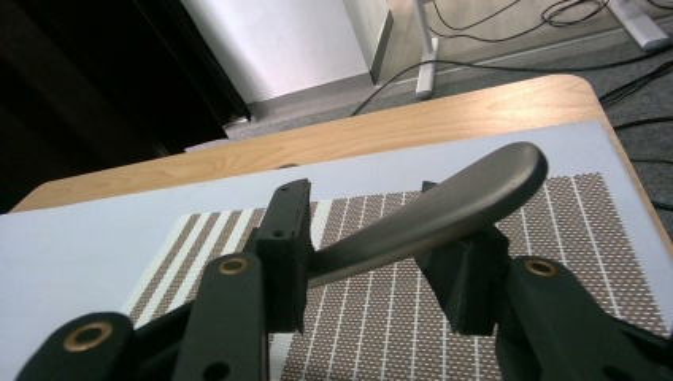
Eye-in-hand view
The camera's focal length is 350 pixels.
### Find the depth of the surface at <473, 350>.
14.1 centimeters

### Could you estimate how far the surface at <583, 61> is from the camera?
124.0 centimeters

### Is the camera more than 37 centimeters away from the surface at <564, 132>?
no

